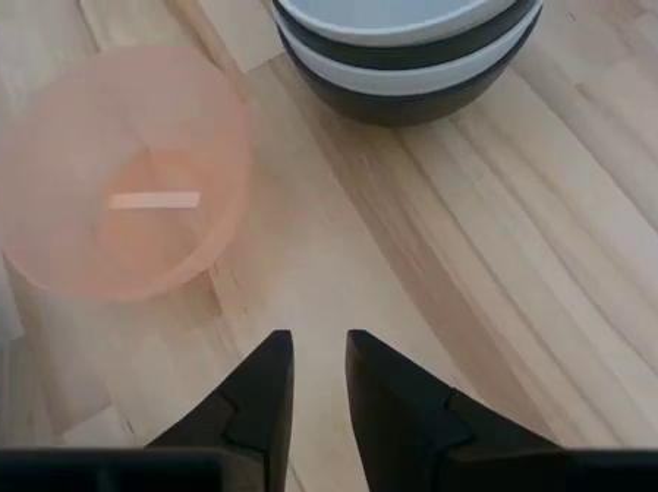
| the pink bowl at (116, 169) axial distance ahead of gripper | 27.7 centimetres |
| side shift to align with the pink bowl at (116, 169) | left 13.9 centimetres |
